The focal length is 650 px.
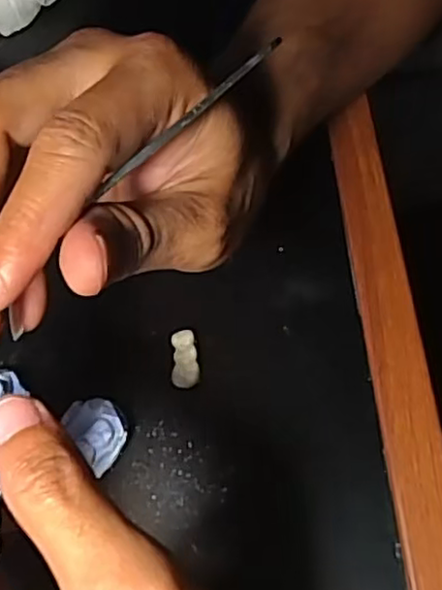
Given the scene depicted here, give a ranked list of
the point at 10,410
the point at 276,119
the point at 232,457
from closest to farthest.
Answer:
the point at 10,410
the point at 276,119
the point at 232,457

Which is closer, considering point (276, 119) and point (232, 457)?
point (276, 119)

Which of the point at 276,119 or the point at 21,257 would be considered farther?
the point at 276,119

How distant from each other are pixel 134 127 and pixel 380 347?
17.2cm

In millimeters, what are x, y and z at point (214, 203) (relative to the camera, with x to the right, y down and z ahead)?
(-2, -30, 205)

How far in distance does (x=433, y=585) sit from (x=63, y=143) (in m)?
0.215

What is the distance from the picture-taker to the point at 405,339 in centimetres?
30.0

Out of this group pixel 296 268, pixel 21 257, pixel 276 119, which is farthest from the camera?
pixel 296 268

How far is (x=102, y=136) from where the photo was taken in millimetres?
163

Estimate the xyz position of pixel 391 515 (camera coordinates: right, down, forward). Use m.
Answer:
(0.067, 0.085, 0.277)

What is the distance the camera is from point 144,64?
0.587 feet

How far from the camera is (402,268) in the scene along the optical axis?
1.019 ft

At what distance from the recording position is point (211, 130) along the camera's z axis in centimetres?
20.0

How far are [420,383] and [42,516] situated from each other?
182 millimetres

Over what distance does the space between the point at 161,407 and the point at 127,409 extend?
1.5 cm

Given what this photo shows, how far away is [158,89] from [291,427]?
17.0 centimetres

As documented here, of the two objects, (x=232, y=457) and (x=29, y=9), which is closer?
(x=232, y=457)

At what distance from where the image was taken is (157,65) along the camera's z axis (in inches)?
7.10

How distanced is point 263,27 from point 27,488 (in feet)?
0.703

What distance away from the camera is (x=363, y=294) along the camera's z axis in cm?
30.8

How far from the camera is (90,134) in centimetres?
16.1

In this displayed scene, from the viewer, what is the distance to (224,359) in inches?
11.89

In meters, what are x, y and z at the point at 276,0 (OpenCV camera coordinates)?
(0.026, -0.137, 0.290)
